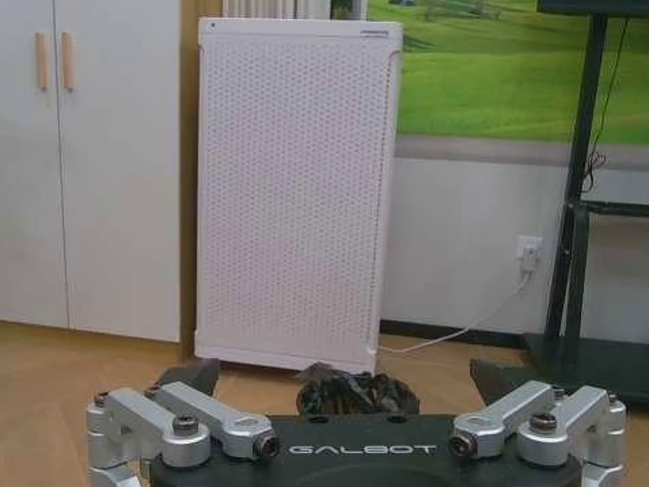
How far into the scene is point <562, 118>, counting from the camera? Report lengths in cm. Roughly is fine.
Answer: 182cm
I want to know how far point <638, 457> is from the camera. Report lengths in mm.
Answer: 1348mm
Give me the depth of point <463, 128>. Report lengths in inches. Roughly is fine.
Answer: 74in
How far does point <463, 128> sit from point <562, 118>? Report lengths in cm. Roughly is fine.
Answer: 33cm
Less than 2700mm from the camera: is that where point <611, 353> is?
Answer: Yep
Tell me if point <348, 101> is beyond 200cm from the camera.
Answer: Nope
